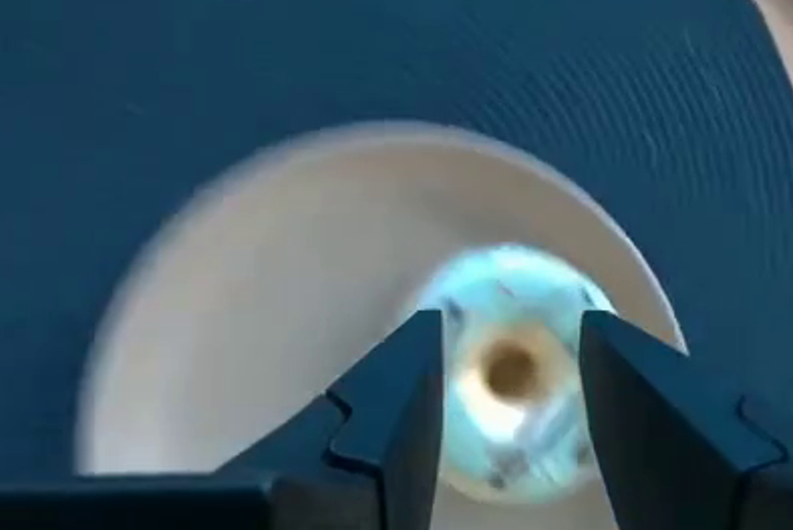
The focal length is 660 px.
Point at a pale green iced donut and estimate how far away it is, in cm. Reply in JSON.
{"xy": [510, 307], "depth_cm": 21.1}
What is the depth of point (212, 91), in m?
0.263
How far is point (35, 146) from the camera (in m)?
0.253
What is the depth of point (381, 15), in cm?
27.6
